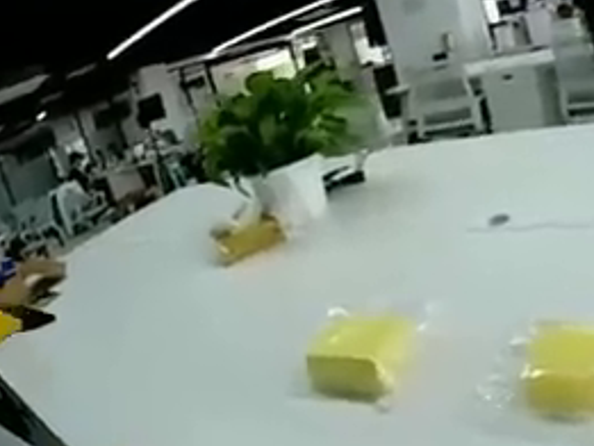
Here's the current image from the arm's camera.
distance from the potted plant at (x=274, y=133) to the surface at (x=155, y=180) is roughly 552 centimeters
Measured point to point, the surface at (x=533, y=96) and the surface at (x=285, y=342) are 308 centimeters apart.
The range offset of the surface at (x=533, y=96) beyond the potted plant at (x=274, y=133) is 206 centimeters.
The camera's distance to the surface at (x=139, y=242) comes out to 149 centimeters.
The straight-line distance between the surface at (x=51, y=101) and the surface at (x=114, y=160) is 127 centimeters.
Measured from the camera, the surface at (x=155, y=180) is 612 centimeters away.
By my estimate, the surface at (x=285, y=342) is 59 centimeters from the camera.
